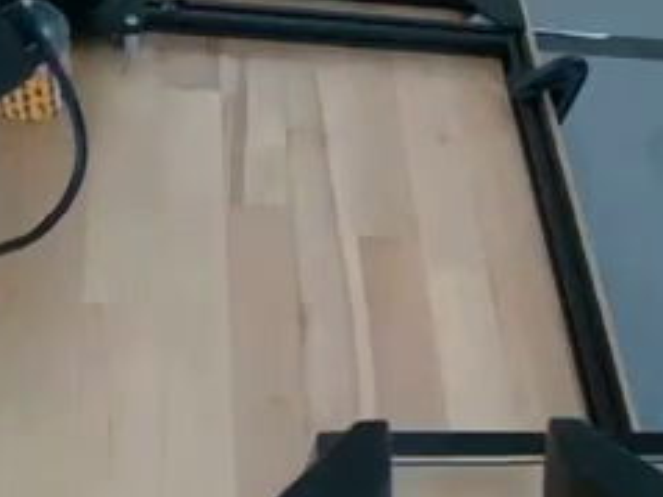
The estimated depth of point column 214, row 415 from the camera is 0.561 meters.
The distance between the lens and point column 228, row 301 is 0.610 meters.
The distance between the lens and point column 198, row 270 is 0.619 meters.
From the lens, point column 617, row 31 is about 2.212 meters away.
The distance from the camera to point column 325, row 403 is 0.579 meters.
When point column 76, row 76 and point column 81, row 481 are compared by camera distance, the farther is point column 76, row 76.
